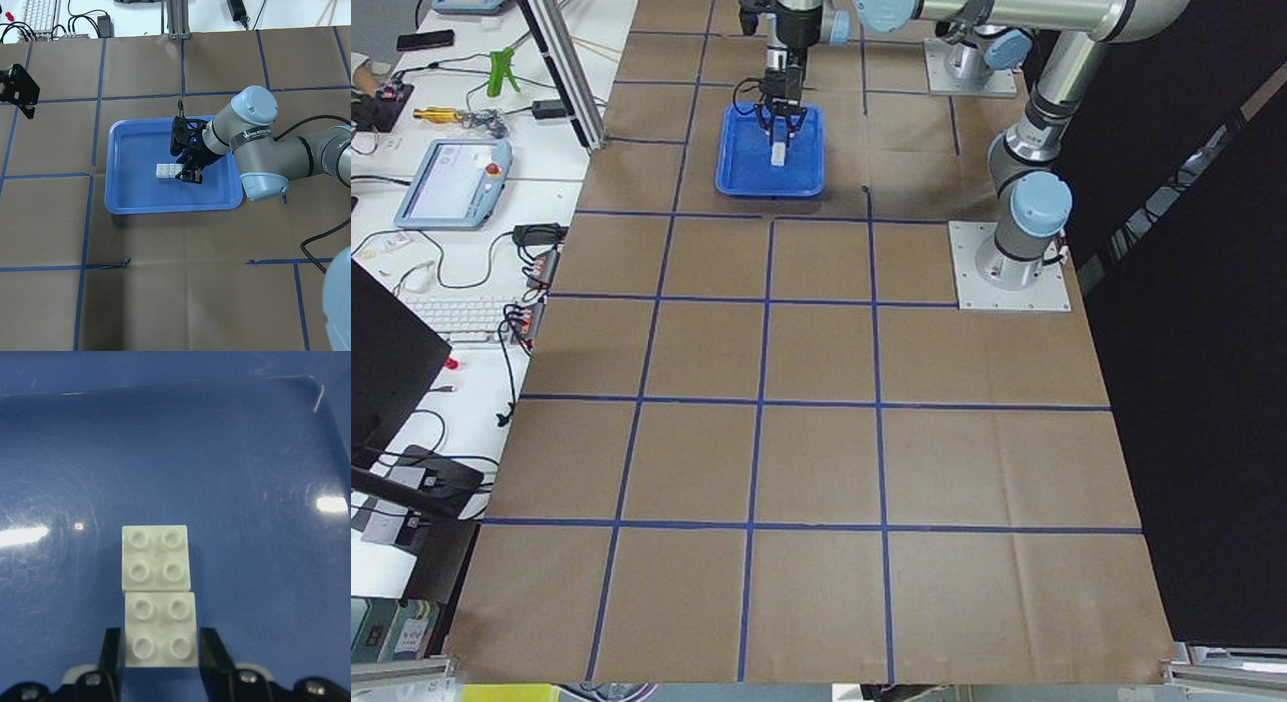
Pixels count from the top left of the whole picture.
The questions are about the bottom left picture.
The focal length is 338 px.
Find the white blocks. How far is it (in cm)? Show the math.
Position in the image: (156, 571)
Opposite edges: (122, 558), (188, 558)
Size in pixels = 188 - 122 = 66 px
Physical size ≈ 3.2 cm
Distance = focal length * physical size / size in pixels = 338 * 3.2 / 66 = 16.4 cm
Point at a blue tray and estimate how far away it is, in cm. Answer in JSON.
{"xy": [47, 644], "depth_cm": 16.8}
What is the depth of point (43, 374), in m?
0.212
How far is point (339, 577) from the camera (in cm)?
17.9
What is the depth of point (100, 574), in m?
0.181
